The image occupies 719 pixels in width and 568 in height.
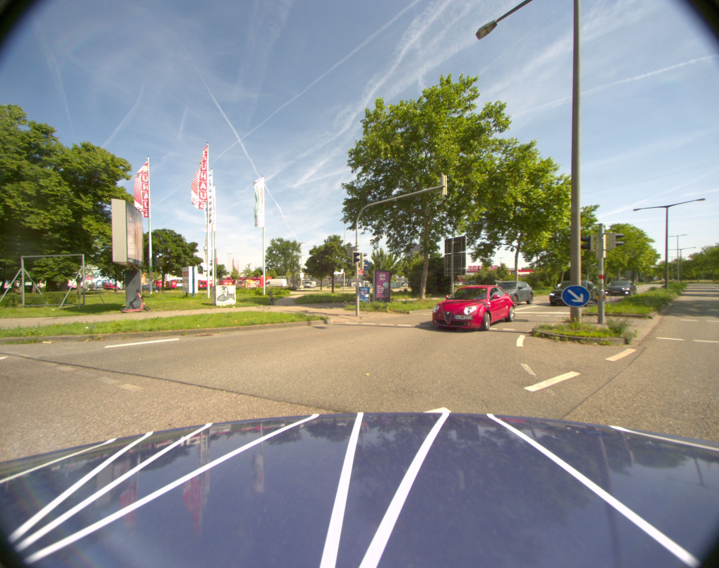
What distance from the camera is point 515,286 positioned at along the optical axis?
56.2 feet

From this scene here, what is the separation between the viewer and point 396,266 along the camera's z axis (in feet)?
81.4

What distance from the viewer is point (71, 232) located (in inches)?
1188

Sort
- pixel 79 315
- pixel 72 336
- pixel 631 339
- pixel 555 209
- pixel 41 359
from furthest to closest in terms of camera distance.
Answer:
pixel 555 209 → pixel 79 315 → pixel 72 336 → pixel 631 339 → pixel 41 359

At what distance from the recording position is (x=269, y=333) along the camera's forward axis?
8.81m

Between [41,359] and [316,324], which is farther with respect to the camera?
[316,324]

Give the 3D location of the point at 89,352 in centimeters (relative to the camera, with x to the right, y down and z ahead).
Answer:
(-690, 167, 643)

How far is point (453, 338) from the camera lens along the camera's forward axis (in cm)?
757

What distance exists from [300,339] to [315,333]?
1120 mm

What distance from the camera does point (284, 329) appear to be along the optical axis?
9232 millimetres

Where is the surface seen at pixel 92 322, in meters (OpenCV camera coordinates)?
(-11.46, 1.54, 10.79)

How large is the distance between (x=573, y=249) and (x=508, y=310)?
3451 cm

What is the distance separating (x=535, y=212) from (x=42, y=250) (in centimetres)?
5078

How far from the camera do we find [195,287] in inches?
754

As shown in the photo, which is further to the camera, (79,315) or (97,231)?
(97,231)

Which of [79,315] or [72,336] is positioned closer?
[72,336]

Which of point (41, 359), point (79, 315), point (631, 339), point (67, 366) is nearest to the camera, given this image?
point (67, 366)

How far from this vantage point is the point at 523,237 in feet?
93.9

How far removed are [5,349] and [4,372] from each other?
10.1 feet

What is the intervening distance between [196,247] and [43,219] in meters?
13.3

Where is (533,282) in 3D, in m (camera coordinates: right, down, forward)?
(33.03, -0.90, 48.30)

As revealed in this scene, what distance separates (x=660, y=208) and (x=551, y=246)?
11.9 meters

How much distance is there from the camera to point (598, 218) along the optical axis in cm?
3201
